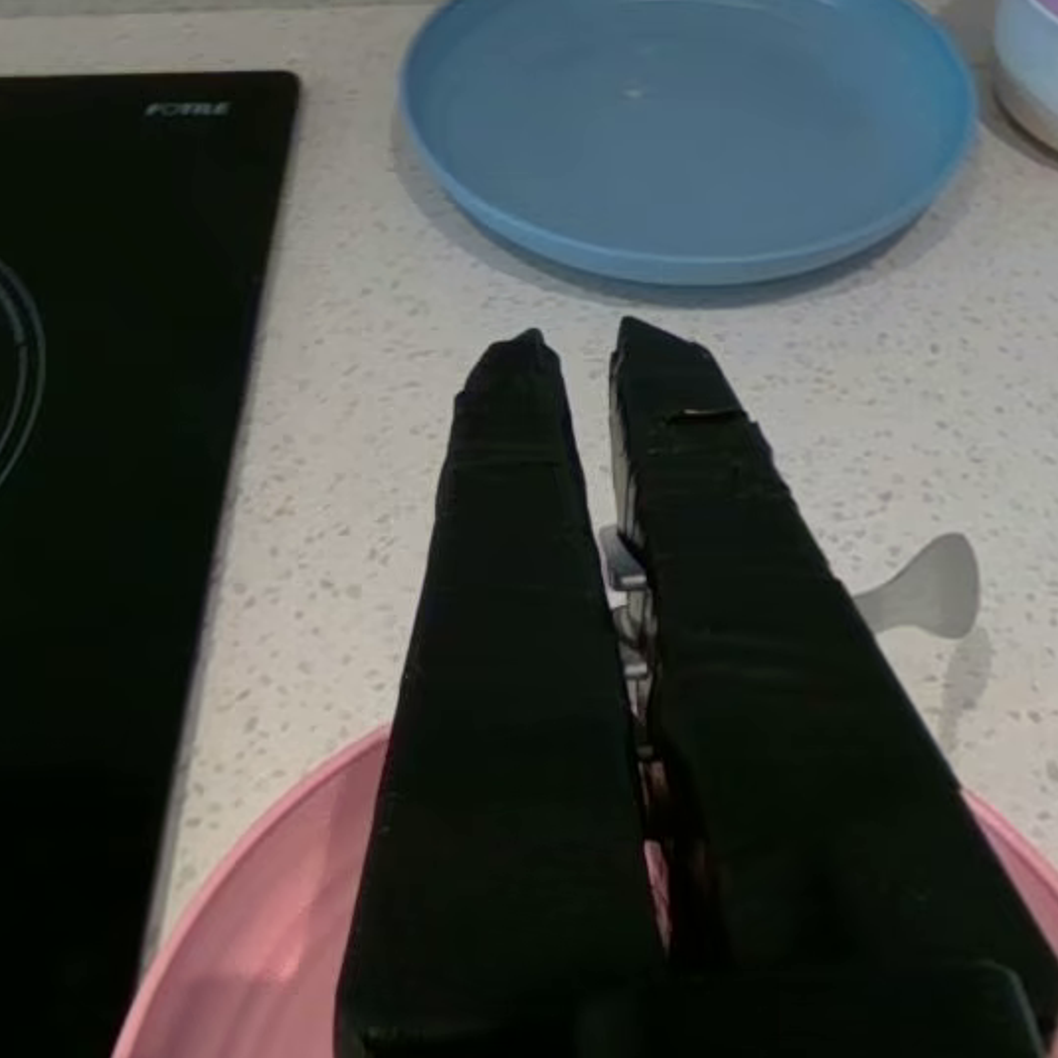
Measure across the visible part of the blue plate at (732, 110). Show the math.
Real size ≈ 19.7 cm
Edges: (404, 110), (973, 110)
Size in pixels = 973 − 404 = 569 px
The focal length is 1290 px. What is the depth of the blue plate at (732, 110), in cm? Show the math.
Distance = focal length × real size / size in pixels = 1290 × 19.7 / 569 = 44.7 cm
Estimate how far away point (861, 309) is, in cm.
41.0
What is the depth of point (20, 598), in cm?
33.5
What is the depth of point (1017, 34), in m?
0.445
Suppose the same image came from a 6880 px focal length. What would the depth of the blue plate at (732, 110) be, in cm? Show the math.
Distance = focal length × real size / size in pixels = 6880 × 19.7 / 569 = 238.2 cm
